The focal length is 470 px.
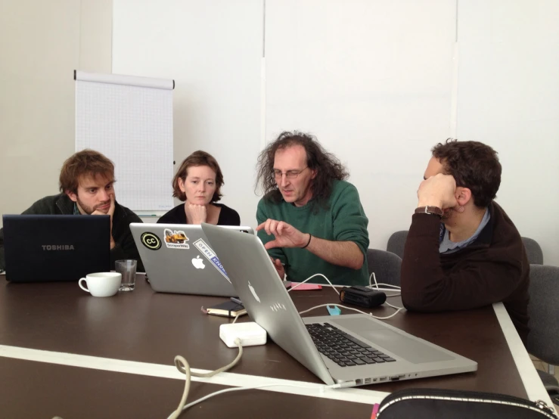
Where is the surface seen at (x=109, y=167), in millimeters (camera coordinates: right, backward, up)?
(-828, -2299, 204)

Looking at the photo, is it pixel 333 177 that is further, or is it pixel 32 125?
pixel 32 125

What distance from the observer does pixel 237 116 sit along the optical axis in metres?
3.75

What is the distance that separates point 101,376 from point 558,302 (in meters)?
1.38

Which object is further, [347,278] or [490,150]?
[347,278]

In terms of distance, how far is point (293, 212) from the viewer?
2.32m

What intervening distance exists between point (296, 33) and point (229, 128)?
2.95ft

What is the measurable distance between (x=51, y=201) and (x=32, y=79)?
1.43 meters

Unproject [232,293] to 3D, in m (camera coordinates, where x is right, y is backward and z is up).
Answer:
(-0.14, -1.45, -0.26)

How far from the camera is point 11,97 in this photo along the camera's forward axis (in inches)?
121

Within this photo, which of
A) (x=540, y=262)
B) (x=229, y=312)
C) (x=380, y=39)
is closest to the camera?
(x=229, y=312)

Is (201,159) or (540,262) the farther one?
(540,262)

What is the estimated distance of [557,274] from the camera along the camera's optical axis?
5.08 feet

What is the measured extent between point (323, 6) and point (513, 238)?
8.98 ft

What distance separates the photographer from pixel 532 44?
3305 mm

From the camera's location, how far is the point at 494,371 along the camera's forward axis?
849mm

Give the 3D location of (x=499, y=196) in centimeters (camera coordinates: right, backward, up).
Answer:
(155, -334, 9)

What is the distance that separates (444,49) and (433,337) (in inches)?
114

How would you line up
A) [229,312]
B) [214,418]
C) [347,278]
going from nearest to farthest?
1. [214,418]
2. [229,312]
3. [347,278]

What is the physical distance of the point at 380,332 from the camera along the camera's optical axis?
1050 mm

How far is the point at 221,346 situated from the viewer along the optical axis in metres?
0.98

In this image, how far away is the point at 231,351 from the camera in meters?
0.95

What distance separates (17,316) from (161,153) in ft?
8.24
